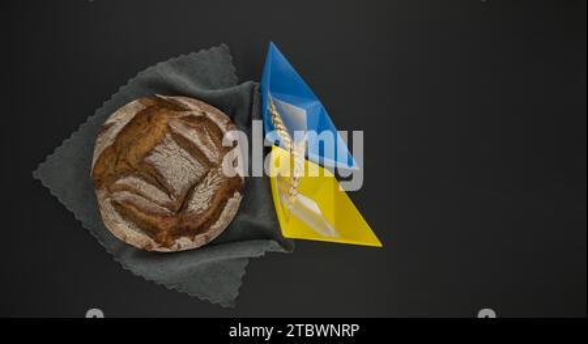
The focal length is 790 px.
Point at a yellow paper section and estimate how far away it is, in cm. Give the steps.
Position in the image: (316, 206)
Edge pixels: (269, 168), (380, 246)
Size in pixels = sqrt((380 - 269)^2 + (246 - 168)^2) = 136 px
True size ≈ 19.0 cm
Depth = focal length * true size / size in pixels = 790 * 19.0 / 136 = 110.4 cm
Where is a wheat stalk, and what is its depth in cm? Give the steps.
Position in the image: (292, 149)
Edge pixels: (271, 96), (293, 204)
Size in pixels = sqrt((293 - 271)^2 + (204 - 96)^2) = 110 px
True size ≈ 15.0 cm
Depth = focal length * true size / size in pixels = 790 * 15.0 / 110 = 107.7 cm
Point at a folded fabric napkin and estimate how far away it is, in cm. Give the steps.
Position in the image: (255, 204)
Edge pixels: (140, 73), (221, 304)
Size in pixels = sqrt((221 - 140)^2 + (304 - 73)^2) = 245 px
True size ≈ 34.1 cm
Depth = focal length * true size / size in pixels = 790 * 34.1 / 245 = 110.0 cm
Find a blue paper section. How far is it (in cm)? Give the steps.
Position in the image: (299, 102)
Edge pixels: (265, 58), (344, 168)
Size in pixels = sqrt((344 - 265)^2 + (168 - 58)^2) = 135 px
True size ≈ 18.7 cm
Depth = focal length * true size / size in pixels = 790 * 18.7 / 135 = 109.4 cm
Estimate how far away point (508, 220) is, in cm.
120.1
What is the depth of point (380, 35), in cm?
118.2
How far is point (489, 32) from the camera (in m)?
1.195
